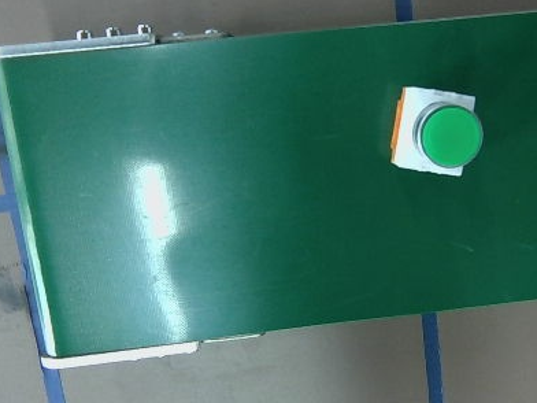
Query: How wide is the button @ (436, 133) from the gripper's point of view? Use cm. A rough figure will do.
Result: 3 cm
